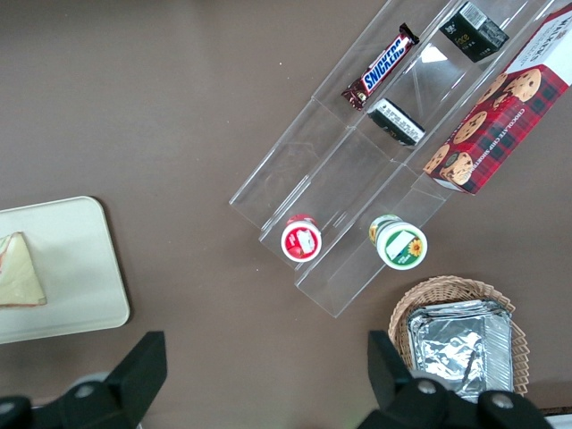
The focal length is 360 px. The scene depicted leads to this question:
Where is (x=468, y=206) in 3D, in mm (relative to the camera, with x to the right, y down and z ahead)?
(304, -9, 611)

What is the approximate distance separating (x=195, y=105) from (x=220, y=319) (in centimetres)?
39.2

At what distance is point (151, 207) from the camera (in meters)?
0.641

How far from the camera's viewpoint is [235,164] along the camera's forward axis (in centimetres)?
62.0

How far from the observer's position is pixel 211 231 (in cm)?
64.4

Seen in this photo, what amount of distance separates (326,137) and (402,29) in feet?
0.657

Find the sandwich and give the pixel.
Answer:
[21, 273]

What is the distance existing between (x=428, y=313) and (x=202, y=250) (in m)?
0.412

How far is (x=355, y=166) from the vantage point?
24.04 inches

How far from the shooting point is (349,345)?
67.1 centimetres

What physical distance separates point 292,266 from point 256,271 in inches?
2.64

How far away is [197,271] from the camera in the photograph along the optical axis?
0.659 meters

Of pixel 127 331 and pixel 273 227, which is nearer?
pixel 273 227

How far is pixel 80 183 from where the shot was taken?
638mm

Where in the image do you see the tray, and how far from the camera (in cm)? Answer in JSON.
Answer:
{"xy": [80, 268], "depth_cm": 66.8}

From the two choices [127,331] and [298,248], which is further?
[127,331]

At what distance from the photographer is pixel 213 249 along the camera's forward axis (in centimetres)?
65.0

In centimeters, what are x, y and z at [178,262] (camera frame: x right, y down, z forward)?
(-21.0, 9.4, 65.8)
